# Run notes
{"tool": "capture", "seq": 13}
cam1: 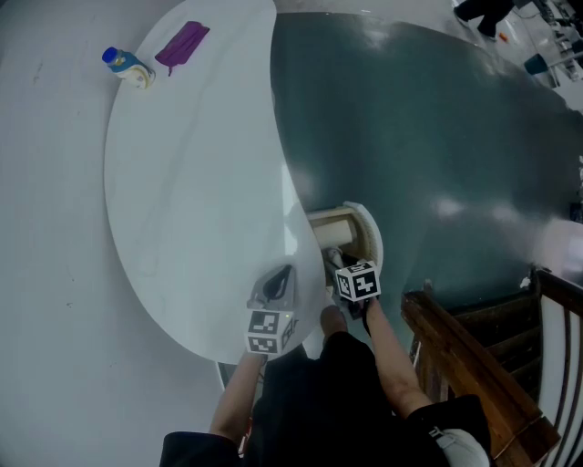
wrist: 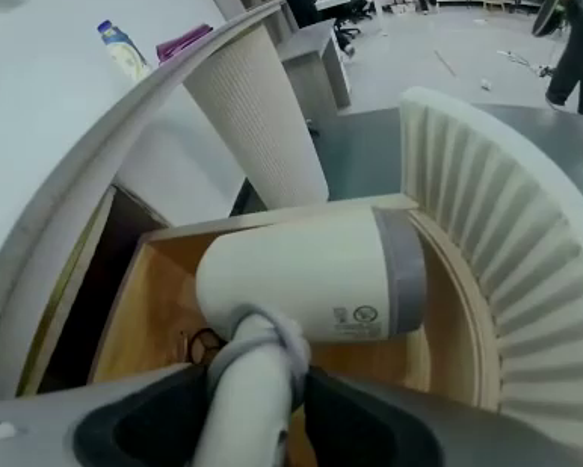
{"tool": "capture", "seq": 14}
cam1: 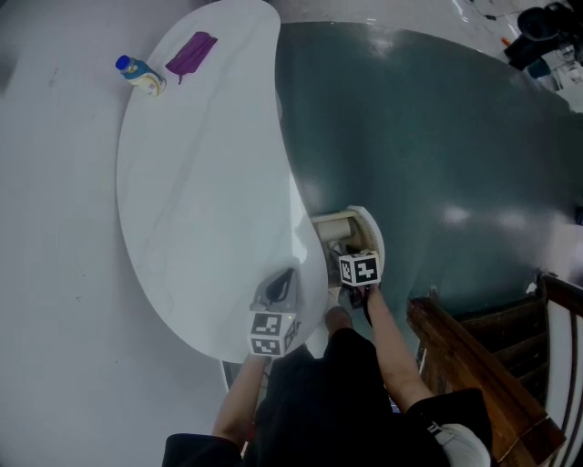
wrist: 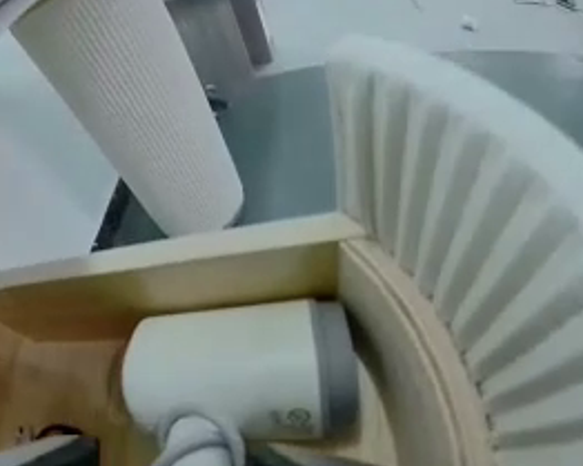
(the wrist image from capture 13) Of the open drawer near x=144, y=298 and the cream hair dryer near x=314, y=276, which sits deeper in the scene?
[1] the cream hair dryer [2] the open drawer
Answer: [2]
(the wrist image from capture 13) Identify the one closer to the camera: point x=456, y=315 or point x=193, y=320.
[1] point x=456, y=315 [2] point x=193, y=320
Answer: [1]
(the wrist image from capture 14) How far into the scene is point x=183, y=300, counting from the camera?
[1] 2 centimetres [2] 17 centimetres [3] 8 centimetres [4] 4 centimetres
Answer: [2]
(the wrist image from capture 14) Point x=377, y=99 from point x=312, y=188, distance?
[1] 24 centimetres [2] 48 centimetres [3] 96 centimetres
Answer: [3]
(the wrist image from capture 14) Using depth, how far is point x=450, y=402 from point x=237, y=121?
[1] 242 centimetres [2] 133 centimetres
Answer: [2]
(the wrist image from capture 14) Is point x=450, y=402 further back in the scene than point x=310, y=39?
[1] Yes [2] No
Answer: [2]
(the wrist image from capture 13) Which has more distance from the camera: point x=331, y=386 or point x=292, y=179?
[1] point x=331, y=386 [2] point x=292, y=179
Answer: [2]
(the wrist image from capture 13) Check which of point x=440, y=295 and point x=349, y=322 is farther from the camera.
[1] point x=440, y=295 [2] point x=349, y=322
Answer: [1]
